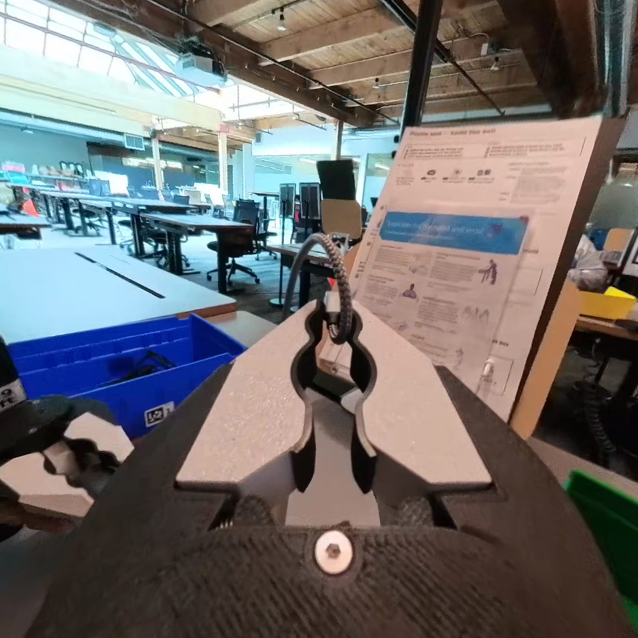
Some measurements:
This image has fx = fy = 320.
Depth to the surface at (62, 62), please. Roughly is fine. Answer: 5.1m
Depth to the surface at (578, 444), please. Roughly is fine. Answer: 1.6m
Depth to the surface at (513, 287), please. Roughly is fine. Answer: 0.4m
